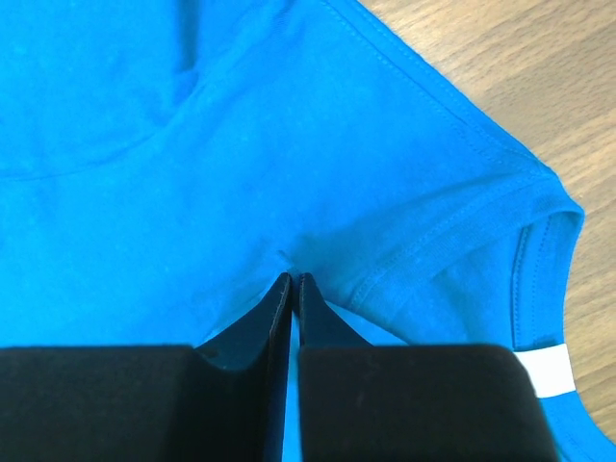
Operator: To move the t-shirt located at (x=206, y=148) toward the frame edge it is already nearest, should the wrist yaw left or right?
Robot: Right
Operator: Gust hitting the t-shirt located at (x=206, y=148) on its centre-facing side: would it move left or right in the photo?
Robot: Left
